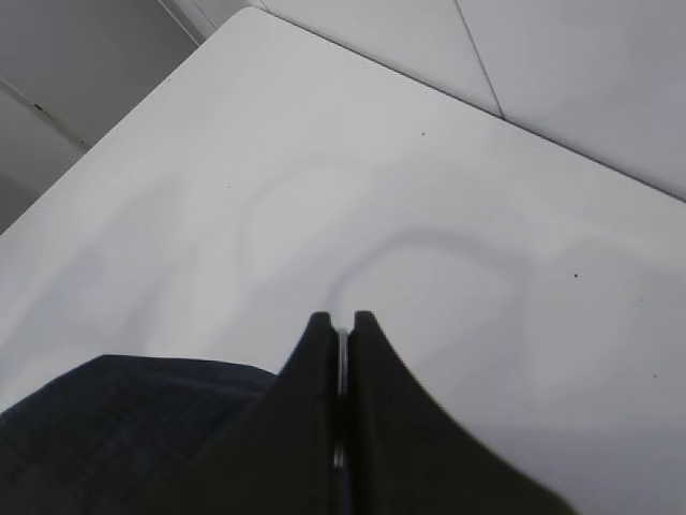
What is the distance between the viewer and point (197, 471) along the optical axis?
0.064m

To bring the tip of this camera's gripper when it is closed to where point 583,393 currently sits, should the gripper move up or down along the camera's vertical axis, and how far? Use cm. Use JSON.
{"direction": "down", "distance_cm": 5.1}

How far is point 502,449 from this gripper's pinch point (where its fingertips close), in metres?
0.184

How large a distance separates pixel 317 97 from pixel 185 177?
179 millimetres

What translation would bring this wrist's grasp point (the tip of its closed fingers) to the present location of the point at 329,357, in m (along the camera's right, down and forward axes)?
(-0.002, -0.004, -0.026)

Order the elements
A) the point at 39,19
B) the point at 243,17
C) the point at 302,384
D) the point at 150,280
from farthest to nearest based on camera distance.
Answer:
the point at 39,19
the point at 243,17
the point at 150,280
the point at 302,384

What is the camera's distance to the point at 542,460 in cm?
25.3

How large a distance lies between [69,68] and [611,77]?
121.0cm

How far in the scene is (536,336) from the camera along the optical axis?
28.9cm

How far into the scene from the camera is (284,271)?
16.66 inches

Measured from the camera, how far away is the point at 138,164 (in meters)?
0.681

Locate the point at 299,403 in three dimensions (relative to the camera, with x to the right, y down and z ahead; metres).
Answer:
(-0.007, 0.025, 0.080)

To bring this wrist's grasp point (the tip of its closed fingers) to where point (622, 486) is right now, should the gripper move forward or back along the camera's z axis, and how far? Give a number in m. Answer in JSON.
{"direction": "forward", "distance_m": 0.108}

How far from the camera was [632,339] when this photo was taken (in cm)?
26.2

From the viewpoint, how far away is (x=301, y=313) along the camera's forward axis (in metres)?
0.388

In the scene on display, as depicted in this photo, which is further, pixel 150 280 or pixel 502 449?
pixel 150 280

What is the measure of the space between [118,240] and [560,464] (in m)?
0.508

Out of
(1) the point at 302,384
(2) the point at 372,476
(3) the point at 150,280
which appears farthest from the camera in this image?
(3) the point at 150,280

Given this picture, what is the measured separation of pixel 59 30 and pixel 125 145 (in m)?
0.591

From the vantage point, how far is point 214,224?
51.4 cm

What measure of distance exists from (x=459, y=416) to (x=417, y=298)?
8.1 cm

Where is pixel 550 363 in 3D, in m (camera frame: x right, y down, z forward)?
(0.107, 0.065, 0.277)

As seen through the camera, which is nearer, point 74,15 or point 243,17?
point 243,17

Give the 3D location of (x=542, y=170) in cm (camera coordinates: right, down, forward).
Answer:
(13.0, -4.5, 34.8)

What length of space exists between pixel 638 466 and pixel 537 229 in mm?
142

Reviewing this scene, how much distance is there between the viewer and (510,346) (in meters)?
0.293

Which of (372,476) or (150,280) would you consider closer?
(372,476)
